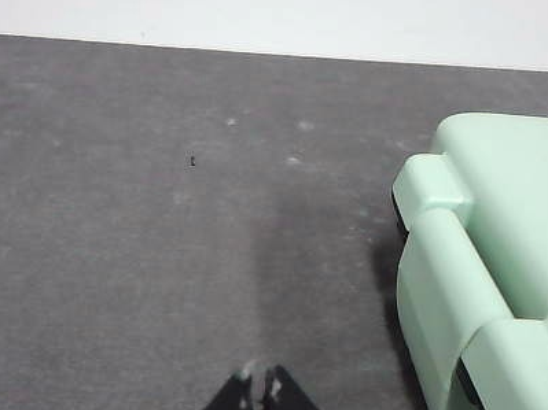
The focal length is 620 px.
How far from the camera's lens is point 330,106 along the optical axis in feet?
1.951

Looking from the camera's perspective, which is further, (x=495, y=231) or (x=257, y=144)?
(x=257, y=144)

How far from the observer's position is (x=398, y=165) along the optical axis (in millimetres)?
495

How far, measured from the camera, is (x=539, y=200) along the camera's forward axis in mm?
266

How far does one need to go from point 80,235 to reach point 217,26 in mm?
391

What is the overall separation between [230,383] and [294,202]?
328 millimetres

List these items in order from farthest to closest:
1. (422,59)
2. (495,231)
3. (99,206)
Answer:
1. (422,59)
2. (99,206)
3. (495,231)

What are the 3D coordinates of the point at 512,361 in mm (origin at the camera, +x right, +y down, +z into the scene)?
(75, 49, 196)

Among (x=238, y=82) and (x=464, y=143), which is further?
(x=238, y=82)

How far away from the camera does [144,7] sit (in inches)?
26.99

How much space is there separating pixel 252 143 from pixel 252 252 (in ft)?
0.509

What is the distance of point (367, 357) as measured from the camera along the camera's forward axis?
1.013 feet

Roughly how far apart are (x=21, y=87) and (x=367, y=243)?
0.365 metres

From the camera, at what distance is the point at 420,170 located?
0.305 metres

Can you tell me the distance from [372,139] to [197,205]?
0.186m

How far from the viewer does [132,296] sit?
333mm

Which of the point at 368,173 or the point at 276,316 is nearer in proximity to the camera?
the point at 276,316

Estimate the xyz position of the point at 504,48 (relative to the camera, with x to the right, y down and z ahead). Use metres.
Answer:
(0.263, -0.178, 0.732)

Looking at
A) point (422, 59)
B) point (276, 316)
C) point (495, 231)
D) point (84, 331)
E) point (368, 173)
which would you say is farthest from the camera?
point (422, 59)

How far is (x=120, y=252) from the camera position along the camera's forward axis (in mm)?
366

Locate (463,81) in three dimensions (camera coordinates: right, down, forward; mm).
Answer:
(204, -133, 687)

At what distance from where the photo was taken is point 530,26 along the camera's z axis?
721 millimetres

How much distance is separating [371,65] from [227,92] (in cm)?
19.7
